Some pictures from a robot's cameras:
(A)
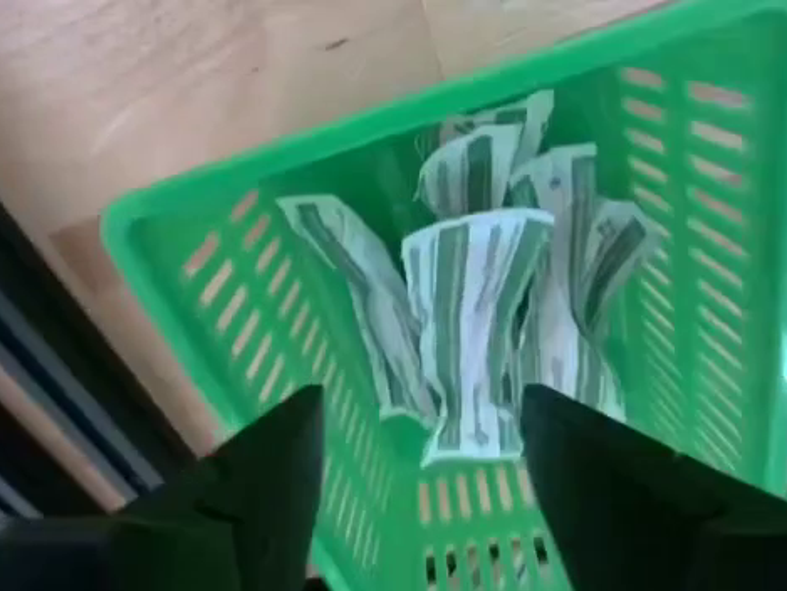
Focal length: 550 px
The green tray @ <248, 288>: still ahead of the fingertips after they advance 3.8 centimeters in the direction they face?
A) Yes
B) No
B
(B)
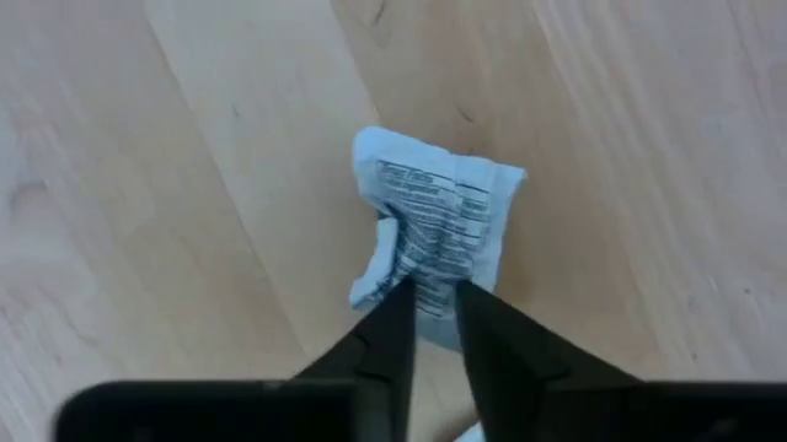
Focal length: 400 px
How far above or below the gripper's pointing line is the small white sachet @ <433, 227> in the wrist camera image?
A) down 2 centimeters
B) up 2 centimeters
B
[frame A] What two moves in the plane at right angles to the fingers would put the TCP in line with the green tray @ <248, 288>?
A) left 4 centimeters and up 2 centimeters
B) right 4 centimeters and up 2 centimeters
A
